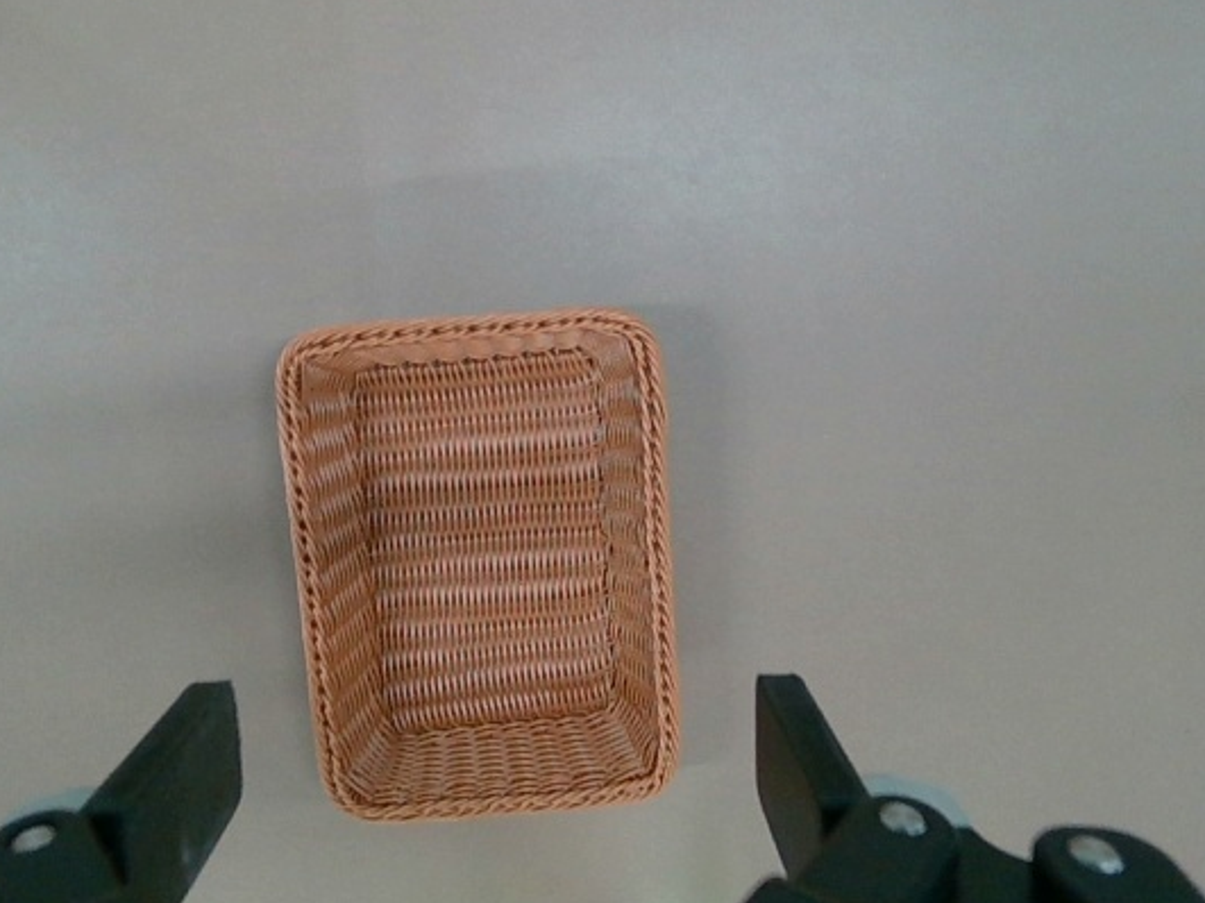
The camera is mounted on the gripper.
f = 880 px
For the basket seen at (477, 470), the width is 24 cm.
